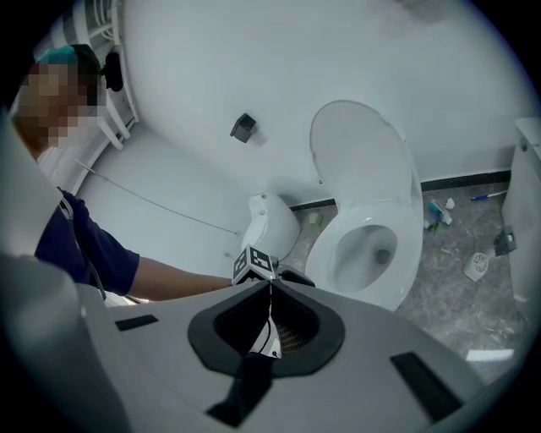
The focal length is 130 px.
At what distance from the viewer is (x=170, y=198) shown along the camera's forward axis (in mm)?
1355

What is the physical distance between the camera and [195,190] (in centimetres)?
152.2

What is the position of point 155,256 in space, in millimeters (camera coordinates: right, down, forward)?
(-1431, 477, 1213)

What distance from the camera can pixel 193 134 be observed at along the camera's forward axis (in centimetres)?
105.7

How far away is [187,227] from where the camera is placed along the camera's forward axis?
146.0 centimetres

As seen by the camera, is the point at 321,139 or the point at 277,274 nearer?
the point at 277,274

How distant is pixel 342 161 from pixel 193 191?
5.552 ft

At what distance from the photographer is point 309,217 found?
48.75 inches

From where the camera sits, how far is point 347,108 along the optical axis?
278 mm

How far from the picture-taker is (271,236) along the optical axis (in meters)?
1.141

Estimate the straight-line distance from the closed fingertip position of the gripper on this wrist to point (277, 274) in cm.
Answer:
19.6

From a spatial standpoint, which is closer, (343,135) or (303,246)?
(343,135)

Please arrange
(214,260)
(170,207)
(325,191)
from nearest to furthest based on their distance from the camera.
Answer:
(325,191) → (170,207) → (214,260)

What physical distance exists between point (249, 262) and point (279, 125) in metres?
0.828

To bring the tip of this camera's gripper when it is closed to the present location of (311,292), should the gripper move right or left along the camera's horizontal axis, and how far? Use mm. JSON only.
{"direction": "right", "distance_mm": 35}

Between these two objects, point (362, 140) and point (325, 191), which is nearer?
point (362, 140)

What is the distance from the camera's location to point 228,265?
5.654 feet

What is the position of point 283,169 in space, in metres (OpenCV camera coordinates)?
(0.107, -0.425, 1.077)

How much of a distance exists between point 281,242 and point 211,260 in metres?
1.050

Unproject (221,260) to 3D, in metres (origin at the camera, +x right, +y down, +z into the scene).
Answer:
(-0.704, 0.601, 1.668)

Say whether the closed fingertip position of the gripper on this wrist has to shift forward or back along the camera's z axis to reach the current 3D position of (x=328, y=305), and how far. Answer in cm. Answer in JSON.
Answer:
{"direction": "back", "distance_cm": 4.4}

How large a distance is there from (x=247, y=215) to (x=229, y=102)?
4.742 ft

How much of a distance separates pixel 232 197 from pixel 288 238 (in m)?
1.044

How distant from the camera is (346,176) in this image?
46.7 centimetres

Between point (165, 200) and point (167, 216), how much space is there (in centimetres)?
20.5

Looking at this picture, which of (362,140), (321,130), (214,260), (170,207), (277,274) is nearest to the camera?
(277,274)

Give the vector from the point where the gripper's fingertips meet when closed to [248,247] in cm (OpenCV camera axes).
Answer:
(-4.3, 1.0, 16.0)
